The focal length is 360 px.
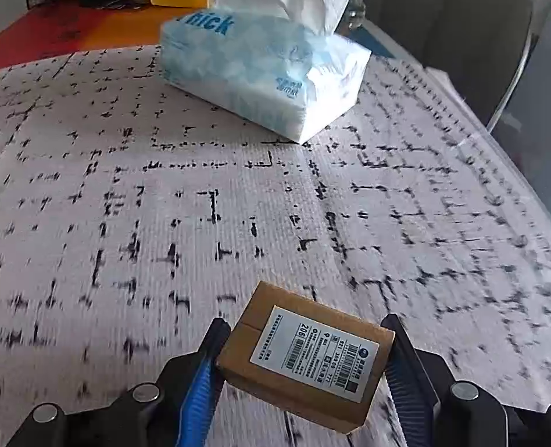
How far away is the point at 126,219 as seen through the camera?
17.7 centimetres

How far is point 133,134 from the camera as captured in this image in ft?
0.742

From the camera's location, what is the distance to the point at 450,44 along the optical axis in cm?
61.2

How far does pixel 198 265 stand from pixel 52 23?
52.4 centimetres

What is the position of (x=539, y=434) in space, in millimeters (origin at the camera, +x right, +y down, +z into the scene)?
(62, 50, 56)

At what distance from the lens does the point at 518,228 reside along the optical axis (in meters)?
0.211

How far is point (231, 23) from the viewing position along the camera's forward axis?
22.5 centimetres

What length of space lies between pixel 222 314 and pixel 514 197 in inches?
9.22

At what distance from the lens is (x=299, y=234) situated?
184 mm

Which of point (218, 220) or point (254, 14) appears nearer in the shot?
point (218, 220)

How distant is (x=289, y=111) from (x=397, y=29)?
2.164ft

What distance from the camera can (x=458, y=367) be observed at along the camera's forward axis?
0.140 m

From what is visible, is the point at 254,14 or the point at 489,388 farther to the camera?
the point at 254,14

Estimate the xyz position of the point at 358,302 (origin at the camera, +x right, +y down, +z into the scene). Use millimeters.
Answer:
(38, 36, 160)

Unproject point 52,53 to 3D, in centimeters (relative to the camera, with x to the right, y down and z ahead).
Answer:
(-26.7, -20.1, 32.6)

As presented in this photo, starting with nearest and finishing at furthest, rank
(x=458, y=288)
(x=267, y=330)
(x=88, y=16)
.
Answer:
1. (x=267, y=330)
2. (x=458, y=288)
3. (x=88, y=16)

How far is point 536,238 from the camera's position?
20.7 cm

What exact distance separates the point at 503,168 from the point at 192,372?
293 mm

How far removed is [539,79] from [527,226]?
40.32 inches

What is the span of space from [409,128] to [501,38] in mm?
469

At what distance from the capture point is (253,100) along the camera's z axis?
0.747 feet

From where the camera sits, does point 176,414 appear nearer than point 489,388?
Yes

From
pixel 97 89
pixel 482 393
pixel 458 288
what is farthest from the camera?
pixel 97 89
